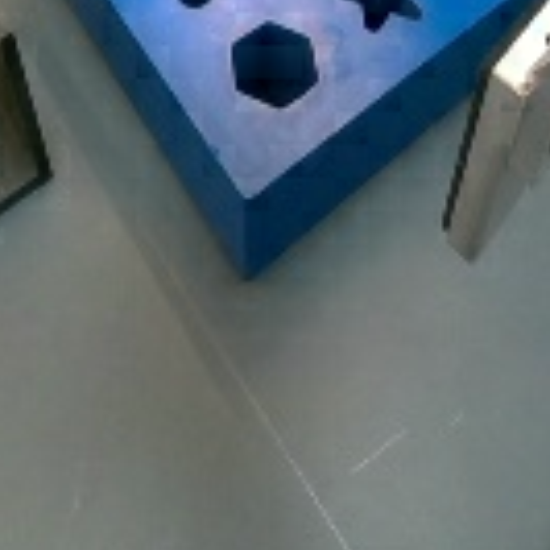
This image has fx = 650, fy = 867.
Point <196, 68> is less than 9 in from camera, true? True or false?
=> False
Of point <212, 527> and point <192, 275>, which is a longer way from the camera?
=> point <192, 275>
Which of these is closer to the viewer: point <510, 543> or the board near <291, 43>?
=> point <510, 543>
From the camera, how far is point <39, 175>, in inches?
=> 12.7
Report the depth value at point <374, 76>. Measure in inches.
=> 11.8
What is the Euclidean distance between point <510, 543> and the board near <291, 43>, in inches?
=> 7.7
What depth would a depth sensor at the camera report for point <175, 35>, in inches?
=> 12.0
